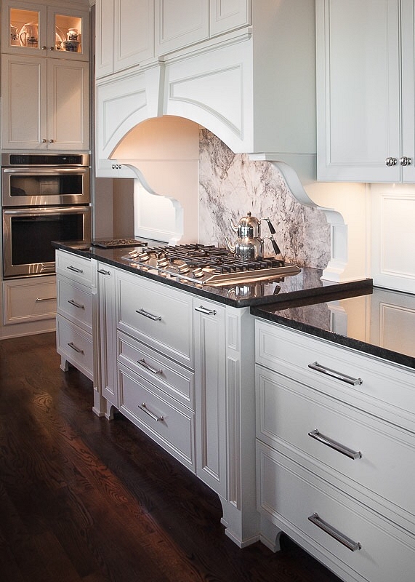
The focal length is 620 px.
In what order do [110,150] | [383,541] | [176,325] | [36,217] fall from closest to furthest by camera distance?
[383,541] < [176,325] < [110,150] < [36,217]

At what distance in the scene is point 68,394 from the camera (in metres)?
3.73

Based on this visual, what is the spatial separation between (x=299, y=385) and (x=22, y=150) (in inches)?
144

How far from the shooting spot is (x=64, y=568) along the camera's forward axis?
2092mm

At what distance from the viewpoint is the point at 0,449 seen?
2984mm

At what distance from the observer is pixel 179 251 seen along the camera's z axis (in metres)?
3.08

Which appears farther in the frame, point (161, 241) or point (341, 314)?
point (161, 241)

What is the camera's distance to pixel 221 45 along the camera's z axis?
2322mm

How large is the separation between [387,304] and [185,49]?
4.35ft

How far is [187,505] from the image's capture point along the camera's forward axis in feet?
8.11

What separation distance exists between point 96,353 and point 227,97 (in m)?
1.66

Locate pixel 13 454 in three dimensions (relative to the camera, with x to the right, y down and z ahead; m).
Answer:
(-0.92, 0.77, 2.93)

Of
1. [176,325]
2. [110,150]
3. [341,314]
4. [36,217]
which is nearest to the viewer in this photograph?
[341,314]

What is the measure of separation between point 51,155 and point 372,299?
351cm

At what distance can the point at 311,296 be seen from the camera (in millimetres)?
2264

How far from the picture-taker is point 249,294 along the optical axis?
7.06ft

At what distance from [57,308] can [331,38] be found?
8.53 ft

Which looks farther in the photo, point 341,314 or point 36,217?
point 36,217

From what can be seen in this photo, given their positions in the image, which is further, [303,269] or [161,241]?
[161,241]

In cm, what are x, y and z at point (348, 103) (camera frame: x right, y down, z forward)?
(48, -64, 211)

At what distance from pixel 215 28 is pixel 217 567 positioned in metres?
1.93

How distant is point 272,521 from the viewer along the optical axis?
7.02 feet

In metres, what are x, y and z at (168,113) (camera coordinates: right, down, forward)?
(-0.17, -0.79, 2.75)
